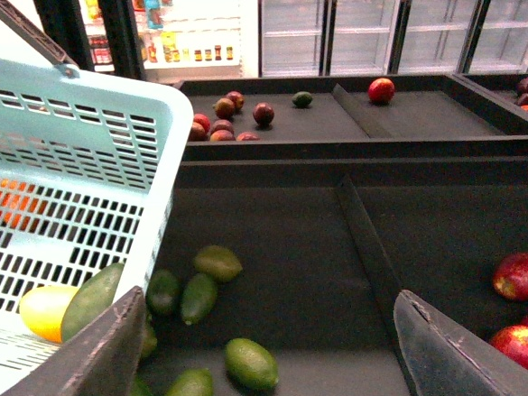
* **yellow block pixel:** yellow block not found
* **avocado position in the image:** <96, 300>
